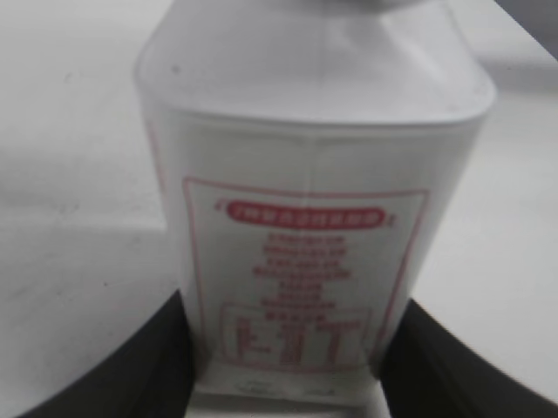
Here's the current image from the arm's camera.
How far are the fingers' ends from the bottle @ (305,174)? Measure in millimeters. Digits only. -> 60
